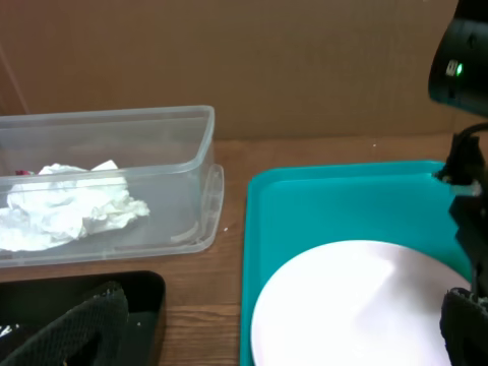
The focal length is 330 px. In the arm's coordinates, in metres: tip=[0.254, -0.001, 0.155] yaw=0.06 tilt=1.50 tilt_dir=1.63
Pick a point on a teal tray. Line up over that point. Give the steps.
Teal tray: pixel (317, 206)
Where the gripper would land: below the image
Offset right in the image ≈ 0.039 m
Offset up in the image ≈ 0.280 m
Image right, in the arm's axes = (cos(yaw), sin(yaw)) = (cos(0.06), sin(0.06)) = (0.998, 0.060)
Image up, in the arm's axes = (-sin(yaw), cos(yaw)) = (-0.060, 0.998)
Move = offset right × image right + offset up × image up = 0.039 × (0.998, 0.060) + 0.280 × (-0.060, 0.998) = (0.022, 0.282) m
Goal = tip + move = (0.254, -0.001) + (0.022, 0.282) = (0.276, 0.281) m
Length of the move = √(0.022² + 0.282²) = 0.283 m
Lined up already (within 0.02 m)? 0.283 ≥ 0.02, so no
